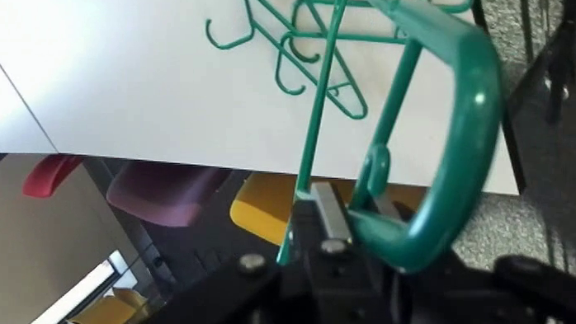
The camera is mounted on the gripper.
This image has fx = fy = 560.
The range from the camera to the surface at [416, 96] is 81 cm.
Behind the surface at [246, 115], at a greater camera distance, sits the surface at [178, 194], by 52 cm.
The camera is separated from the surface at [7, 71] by 164 cm.
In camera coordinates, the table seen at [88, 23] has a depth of 120 cm.
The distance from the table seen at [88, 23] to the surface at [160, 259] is 325 cm.
